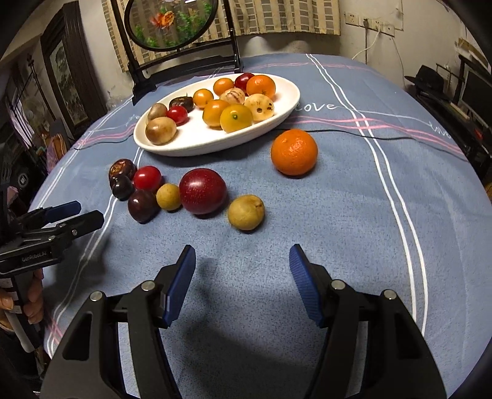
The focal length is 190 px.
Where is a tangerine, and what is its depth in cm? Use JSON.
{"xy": [294, 151], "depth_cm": 15.3}
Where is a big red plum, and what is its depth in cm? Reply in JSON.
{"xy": [202, 191], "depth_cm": 14.0}
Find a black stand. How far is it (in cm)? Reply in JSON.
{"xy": [192, 66], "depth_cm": 45.5}
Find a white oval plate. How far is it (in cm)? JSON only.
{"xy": [203, 144], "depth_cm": 17.4}
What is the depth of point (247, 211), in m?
0.132
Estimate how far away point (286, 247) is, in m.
0.129
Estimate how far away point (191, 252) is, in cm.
11.0
